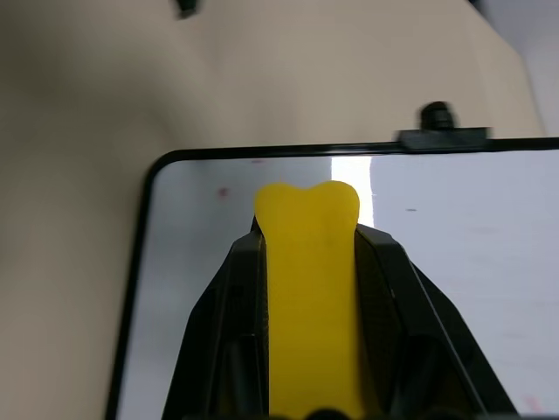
need distance the surface at (x=390, y=325) to the surface at (x=258, y=389)
In m, please. Round it. Answer in a sentence. The segment joining the surface at (x=390, y=325) and the surface at (x=258, y=389) has a length of 0.03 m.
Compute the depth of the surface at (x=333, y=394) in camera coordinates. In m, please. Round it. Answer in a sentence. The picture puts the surface at (x=333, y=394) at a depth of 0.08 m.
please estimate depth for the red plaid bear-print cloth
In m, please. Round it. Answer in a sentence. This image doesn't seem to have a red plaid bear-print cloth in it.
The yellow eraser — depth in m? Round it. Answer in a sentence. From the viewpoint of this photo, the yellow eraser is 0.08 m away.
